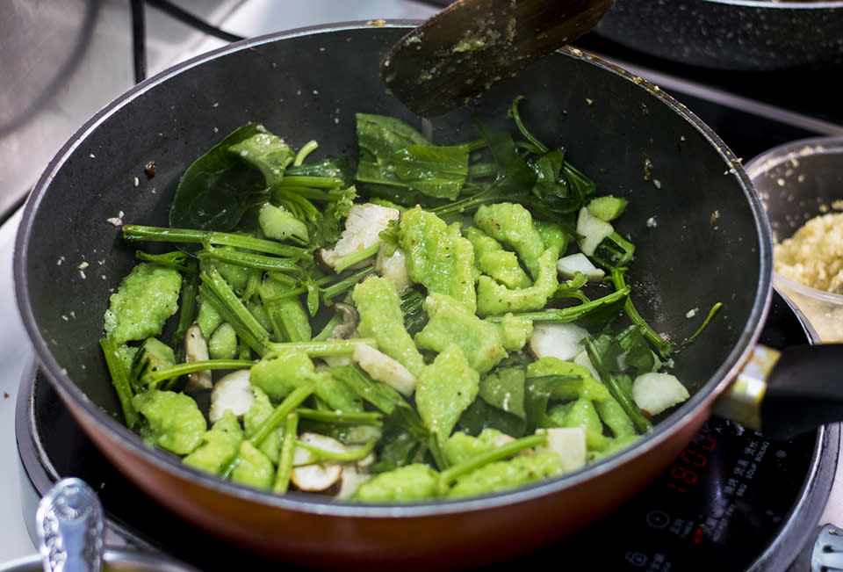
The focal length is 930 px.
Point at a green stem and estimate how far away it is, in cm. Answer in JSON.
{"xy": [212, 240], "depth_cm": 35.1}
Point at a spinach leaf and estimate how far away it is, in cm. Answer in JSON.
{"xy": [407, 161], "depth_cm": 38.2}
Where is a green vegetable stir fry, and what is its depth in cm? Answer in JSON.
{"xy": [386, 317], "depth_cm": 33.3}
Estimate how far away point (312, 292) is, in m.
0.35
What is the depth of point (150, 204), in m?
0.35
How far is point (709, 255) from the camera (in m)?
0.33
